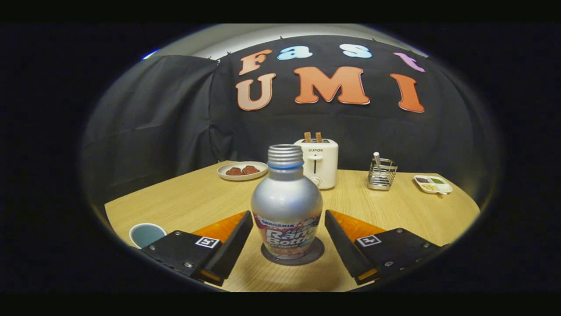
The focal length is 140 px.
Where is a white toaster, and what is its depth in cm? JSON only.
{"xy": [323, 160], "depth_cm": 39.4}
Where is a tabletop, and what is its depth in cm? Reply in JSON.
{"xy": [394, 206], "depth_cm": 27.6}
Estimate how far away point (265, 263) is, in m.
0.16
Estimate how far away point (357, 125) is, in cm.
62.2
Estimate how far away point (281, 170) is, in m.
0.12
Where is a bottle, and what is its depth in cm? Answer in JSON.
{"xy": [286, 206], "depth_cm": 11.3}
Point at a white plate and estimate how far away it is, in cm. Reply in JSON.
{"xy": [258, 165], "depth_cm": 66.3}
